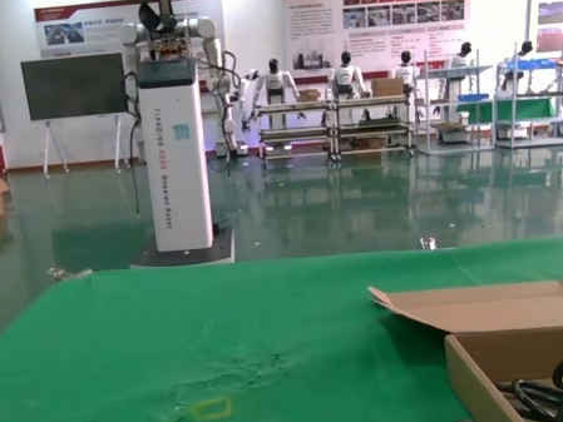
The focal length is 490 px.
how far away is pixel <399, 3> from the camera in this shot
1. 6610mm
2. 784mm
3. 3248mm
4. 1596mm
1
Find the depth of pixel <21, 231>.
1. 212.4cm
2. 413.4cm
2
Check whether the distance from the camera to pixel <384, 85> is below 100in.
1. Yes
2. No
2
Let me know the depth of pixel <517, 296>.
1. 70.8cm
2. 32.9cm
1
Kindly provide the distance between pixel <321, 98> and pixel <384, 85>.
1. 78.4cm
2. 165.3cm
1
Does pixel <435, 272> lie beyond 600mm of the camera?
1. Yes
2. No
1
